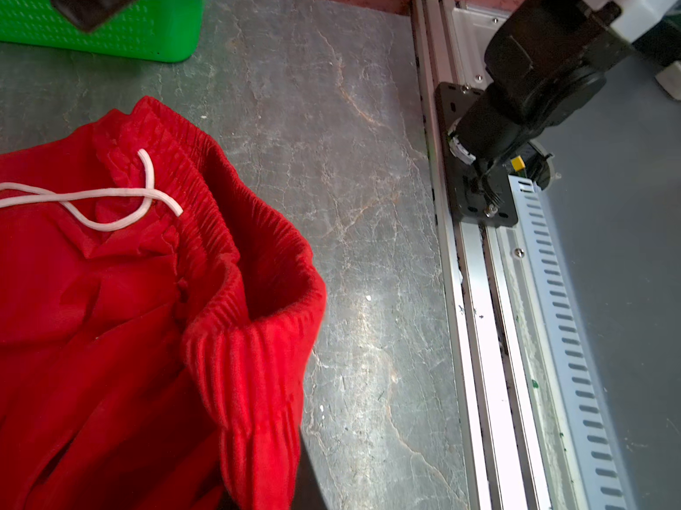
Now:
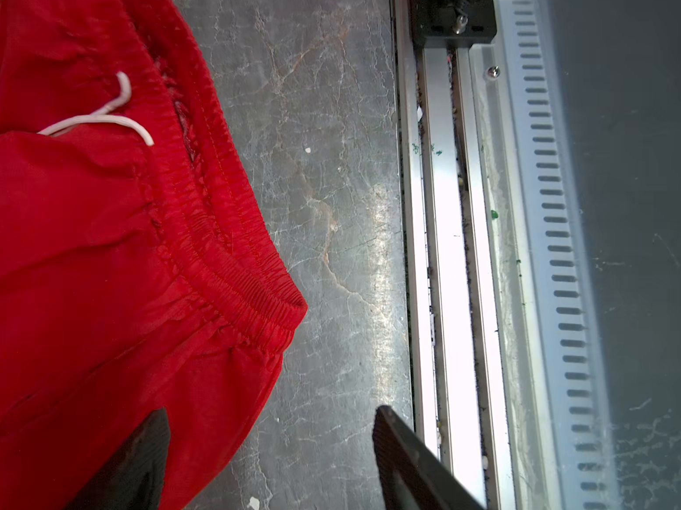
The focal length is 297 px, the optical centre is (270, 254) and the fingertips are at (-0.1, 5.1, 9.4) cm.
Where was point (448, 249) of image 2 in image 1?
[497, 416]
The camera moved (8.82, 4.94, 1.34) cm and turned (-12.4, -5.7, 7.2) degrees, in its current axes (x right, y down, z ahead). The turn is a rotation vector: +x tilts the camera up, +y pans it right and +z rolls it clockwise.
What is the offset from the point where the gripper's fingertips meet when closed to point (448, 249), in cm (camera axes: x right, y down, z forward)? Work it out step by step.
In image 1: (497, 416)
Lens distortion: small
Corrected for the turn = (497, 416) rotated by (12.4, 5.7, -7.2) degrees = (541, 320)
Shift in x = 541 - 448 = 93 px
Pixels from centre = 541 - 270 = 271 px
Depth = (focal length * move right - pixels from centre * move ahead) / shift = (297 * 8.82 - 271 * 1.34) / 93 = (2619.54 - 363.14) / 93 = 2256.4 / 93 = 24.3 cm
Right of the camera = (x - centre x) * depth / focal length = (448 - 270) * 24.3 / 297 = 14.6 cm
Down from the camera = (y - centre y) * depth / focal length = (249 - 254) * 24.3 / 297 = -0.4 cm
From the fingertips = (right, down, depth) - fingertips = (14.6, -0.4, 24.3) - (-0.1, 5.1, 9.4) = (14.7, -5.5, 14.9) cm
If I closed now, would that point be between the fingertips? no
